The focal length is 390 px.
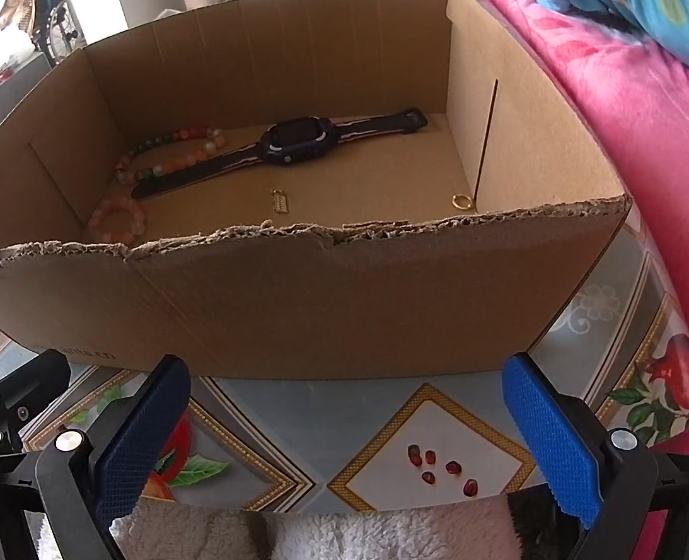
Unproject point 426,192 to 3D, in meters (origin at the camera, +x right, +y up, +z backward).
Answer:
(0.056, 0.060, -0.257)

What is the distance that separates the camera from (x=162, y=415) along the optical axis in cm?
9.5

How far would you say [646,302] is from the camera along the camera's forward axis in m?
0.178

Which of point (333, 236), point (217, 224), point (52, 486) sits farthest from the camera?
point (217, 224)

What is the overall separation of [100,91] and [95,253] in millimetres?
280

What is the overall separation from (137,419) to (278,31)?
28.0 centimetres

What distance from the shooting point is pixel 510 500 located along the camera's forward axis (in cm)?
13.7

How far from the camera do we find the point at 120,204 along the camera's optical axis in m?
0.278

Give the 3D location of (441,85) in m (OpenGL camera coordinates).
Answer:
(0.079, 0.158, -0.281)

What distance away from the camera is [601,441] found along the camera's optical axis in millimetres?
66

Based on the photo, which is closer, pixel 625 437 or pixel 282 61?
pixel 625 437

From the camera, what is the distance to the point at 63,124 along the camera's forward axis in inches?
9.01

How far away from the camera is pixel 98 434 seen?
0.071 m

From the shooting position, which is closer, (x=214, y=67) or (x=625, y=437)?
(x=625, y=437)

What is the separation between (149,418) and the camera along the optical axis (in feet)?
0.286

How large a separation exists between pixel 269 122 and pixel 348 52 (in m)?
0.095

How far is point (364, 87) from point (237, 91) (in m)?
0.107

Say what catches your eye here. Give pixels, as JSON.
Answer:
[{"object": "fruit-patterned table", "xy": [420, 425]}, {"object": "cardboard box", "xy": [338, 305]}]
